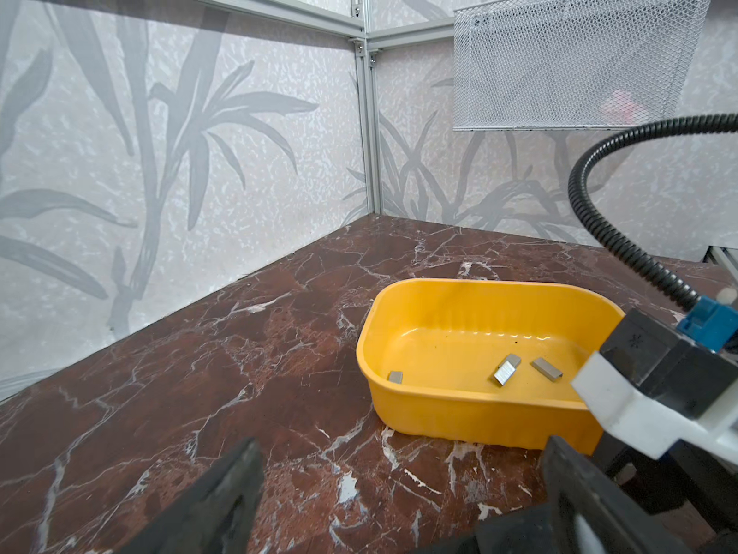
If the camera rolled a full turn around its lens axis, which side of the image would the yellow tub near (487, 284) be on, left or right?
Right
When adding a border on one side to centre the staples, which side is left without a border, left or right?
Left
